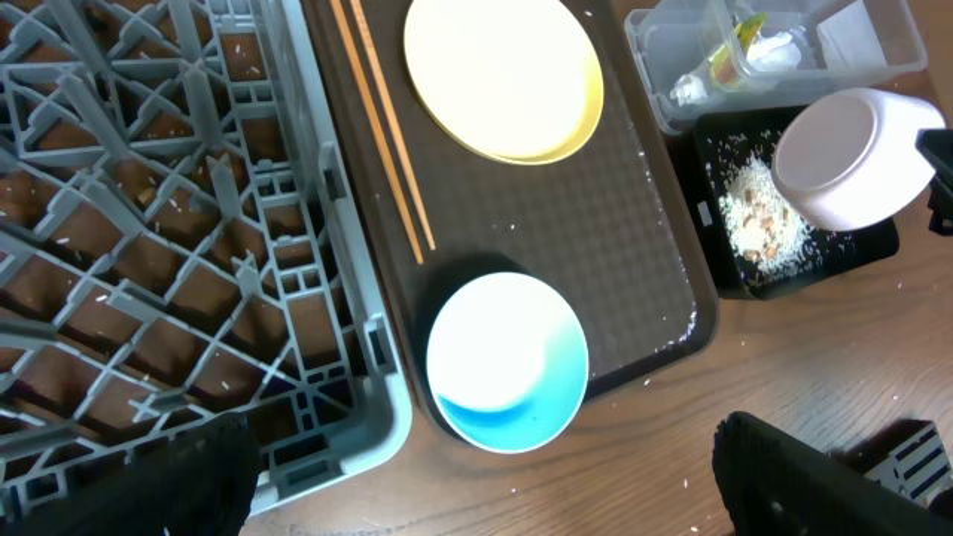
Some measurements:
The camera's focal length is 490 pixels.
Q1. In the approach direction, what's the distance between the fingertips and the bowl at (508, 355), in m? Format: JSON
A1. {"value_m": 0.232}

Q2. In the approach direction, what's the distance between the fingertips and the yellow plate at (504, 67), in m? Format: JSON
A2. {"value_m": 0.388}

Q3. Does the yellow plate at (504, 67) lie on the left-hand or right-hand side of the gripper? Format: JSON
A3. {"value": "right"}

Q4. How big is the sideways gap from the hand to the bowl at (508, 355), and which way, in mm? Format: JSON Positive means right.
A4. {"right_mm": 22}

